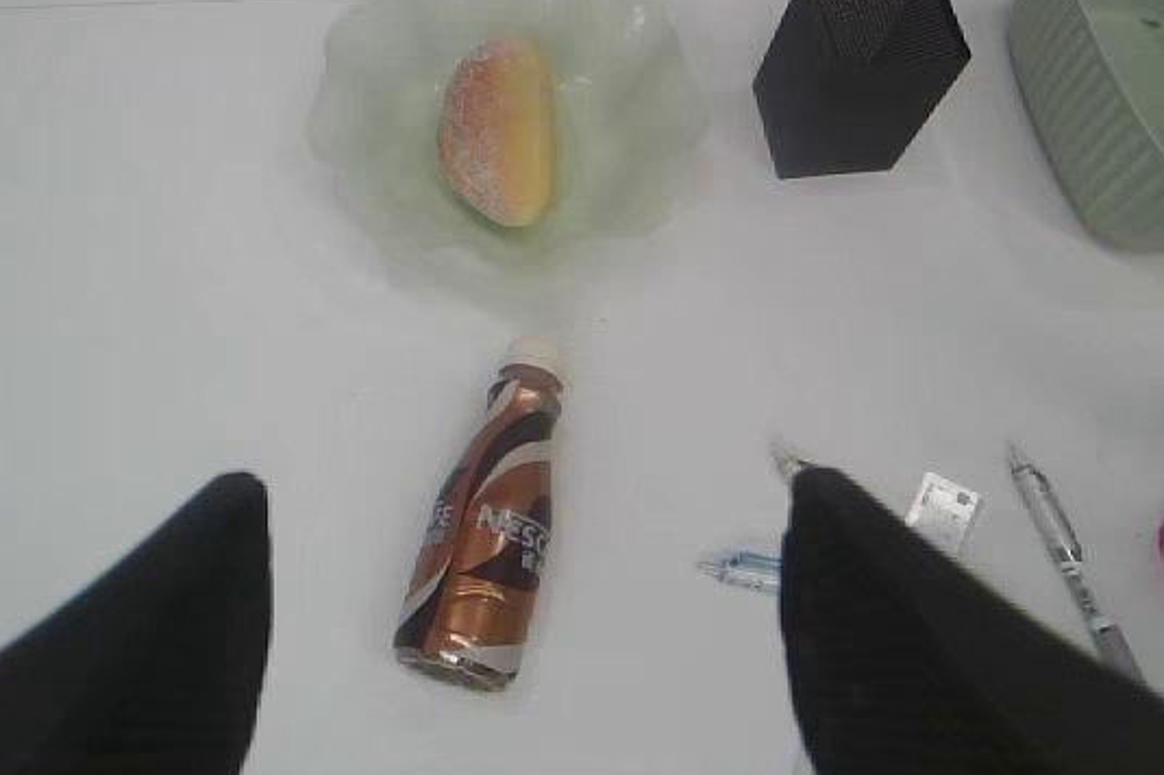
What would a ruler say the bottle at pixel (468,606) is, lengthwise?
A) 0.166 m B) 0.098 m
A) 0.166 m
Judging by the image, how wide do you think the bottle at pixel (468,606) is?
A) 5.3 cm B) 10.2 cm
A) 5.3 cm
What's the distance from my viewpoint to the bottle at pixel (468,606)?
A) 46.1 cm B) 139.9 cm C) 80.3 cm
A) 46.1 cm
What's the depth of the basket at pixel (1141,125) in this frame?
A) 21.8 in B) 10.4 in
A) 21.8 in
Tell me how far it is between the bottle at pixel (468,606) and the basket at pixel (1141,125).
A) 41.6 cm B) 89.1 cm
A) 41.6 cm
